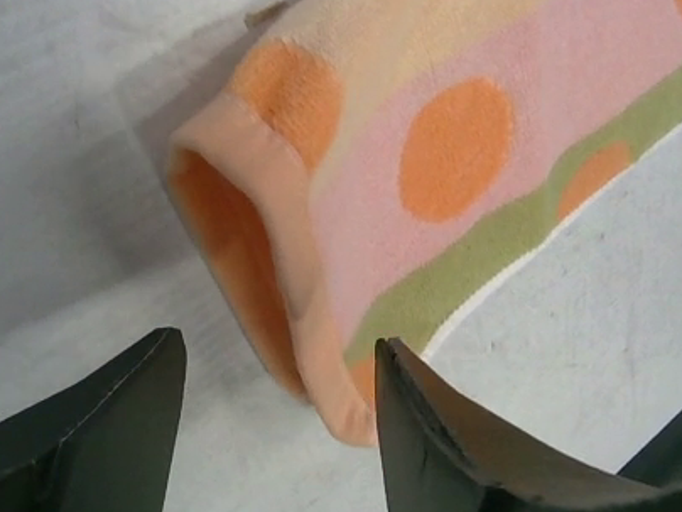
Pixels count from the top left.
Query: How far is the spot at pixel (549, 125) from me, looking through this camera? I need it in cm.
Result: ~23.4 centimetres.
Query: Figure out the depth difference between the spot at pixel (534, 406) and the closer spot at pixel (254, 502)
I need it in cm.
Result: ~9.3 centimetres.
Query: Please tell me the depth of the spot at pixel (75, 54) as seen from the camera. I need it in cm.
Result: ~13.8 centimetres.
Query: Which has the larger distance to the camera, the spot at pixel (384, 392) or the spot at pixel (377, 34)?
Result: The spot at pixel (377, 34).
Query: In this picture, how far from the camera is the spot at pixel (411, 230)? I need it in cm.
Result: ~21.0 centimetres.
Query: need distance the spot at pixel (384, 392) to the spot at pixel (254, 502)
I need it in cm.
Result: ~11.5 centimetres.
